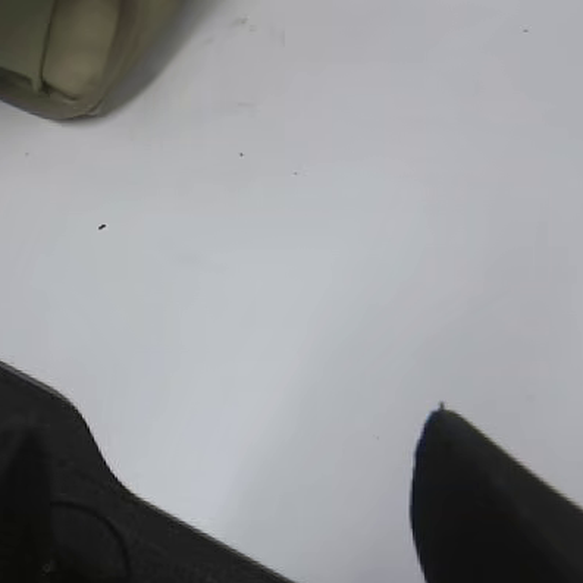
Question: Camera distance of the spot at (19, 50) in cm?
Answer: 34 centimeters

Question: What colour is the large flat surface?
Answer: The large flat surface is white.

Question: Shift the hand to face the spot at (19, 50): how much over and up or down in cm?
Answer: 10 centimeters to the left, 5 centimeters up

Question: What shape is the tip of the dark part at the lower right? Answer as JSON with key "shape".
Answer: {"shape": "pointed"}

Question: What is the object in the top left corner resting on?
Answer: On the white surface.

